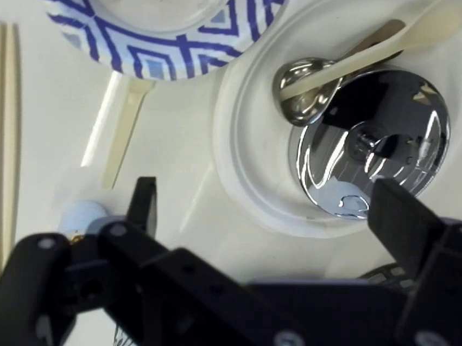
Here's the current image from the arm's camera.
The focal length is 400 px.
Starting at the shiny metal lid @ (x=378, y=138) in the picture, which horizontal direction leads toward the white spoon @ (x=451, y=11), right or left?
Right.
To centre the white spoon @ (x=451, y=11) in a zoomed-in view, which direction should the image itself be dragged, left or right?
Left.
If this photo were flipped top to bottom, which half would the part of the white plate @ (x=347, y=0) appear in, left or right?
Right.
